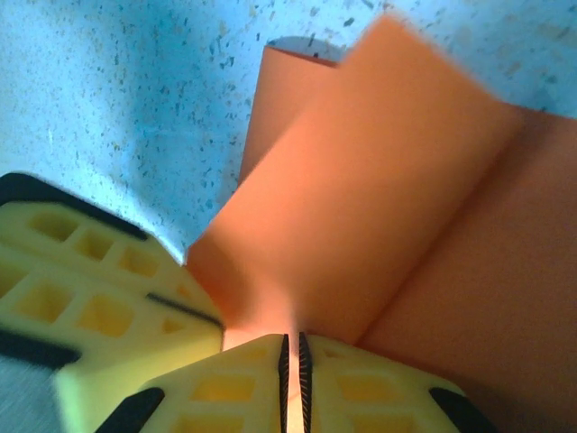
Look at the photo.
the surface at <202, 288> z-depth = 4 inches.
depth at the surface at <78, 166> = 8 inches.
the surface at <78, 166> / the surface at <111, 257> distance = 6 inches.
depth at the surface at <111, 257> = 4 inches.
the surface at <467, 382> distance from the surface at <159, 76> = 5 inches.
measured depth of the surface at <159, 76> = 5 inches.
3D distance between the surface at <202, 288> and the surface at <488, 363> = 3 inches.
